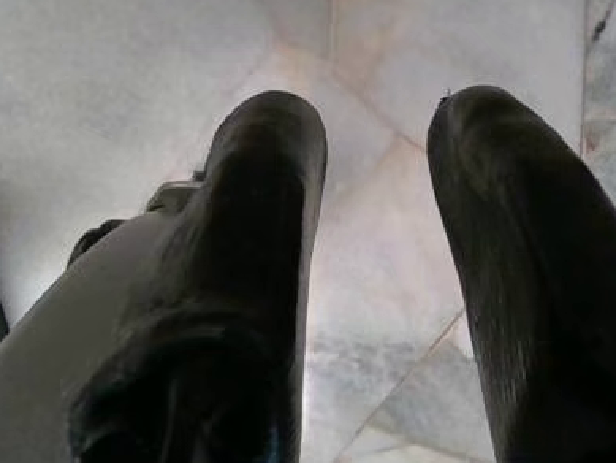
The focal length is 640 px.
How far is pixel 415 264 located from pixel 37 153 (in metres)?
0.382

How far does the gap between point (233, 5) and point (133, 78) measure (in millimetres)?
116

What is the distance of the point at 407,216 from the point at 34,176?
0.362 m

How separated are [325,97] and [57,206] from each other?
0.910 ft

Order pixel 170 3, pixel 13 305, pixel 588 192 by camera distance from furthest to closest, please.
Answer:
1. pixel 13 305
2. pixel 170 3
3. pixel 588 192

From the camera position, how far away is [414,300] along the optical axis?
0.661 m

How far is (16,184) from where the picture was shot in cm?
63.4

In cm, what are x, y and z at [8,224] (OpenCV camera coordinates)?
(-28.5, -0.8, 64.2)

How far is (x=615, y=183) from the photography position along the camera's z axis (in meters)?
0.638

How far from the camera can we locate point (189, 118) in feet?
2.029

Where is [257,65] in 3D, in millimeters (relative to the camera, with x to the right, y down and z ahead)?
(-48, -159, 611)

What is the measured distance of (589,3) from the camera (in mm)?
604

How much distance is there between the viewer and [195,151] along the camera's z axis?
62.4cm

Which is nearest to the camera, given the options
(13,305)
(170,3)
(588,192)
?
(588,192)

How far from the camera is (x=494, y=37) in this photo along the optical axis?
0.608 metres

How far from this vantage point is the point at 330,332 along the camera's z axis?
672 millimetres

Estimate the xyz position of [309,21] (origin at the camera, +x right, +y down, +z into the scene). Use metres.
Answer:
(0.002, -0.201, 0.605)

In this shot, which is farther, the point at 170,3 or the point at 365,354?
the point at 365,354

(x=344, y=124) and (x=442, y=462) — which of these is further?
(x=442, y=462)

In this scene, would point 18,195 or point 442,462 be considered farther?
point 442,462

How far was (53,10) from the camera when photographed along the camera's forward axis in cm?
60.5

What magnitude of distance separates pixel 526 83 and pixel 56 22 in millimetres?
454
